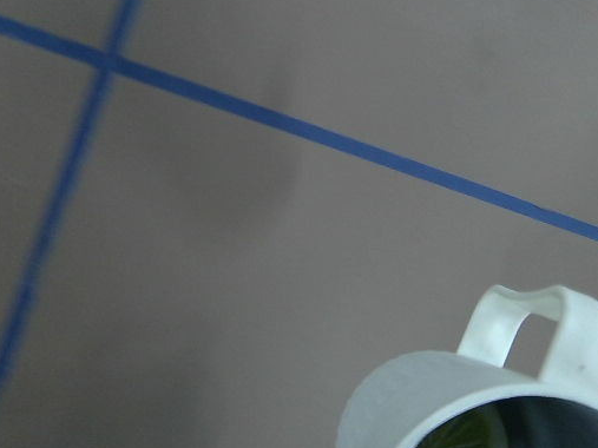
Query: camera to pixel (143, 0) distance pls
Result: About 12.3 inches.
Query: What's the distance to pixel (181, 390) from the camera position?
Result: About 13.6 inches.
Query: Depth estimate for pixel (585, 68), please.
Result: About 14.9 inches.
Query: Which of these is closer to the viewer: pixel (579, 77) or pixel (137, 137)?
Result: Pixel (137, 137).
Query: How far into the scene is pixel (278, 415), counting from the camera?
Result: About 14.2 inches.
Query: If I'm looking through this camera, how far away is pixel (336, 403)?
Result: About 14.6 inches.
